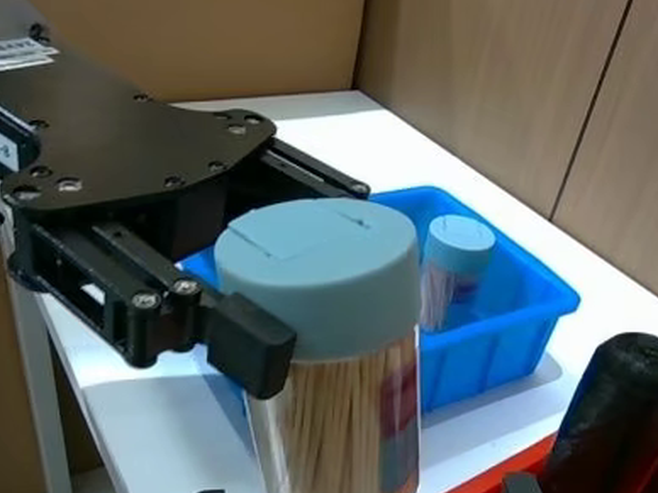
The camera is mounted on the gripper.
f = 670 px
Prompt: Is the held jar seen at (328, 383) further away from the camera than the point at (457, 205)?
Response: no

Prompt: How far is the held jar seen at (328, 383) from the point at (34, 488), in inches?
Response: 41

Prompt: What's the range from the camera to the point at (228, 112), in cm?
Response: 21

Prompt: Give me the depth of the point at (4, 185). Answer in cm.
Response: 16

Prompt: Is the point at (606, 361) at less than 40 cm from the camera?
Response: yes

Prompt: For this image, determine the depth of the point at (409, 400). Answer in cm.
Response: 17

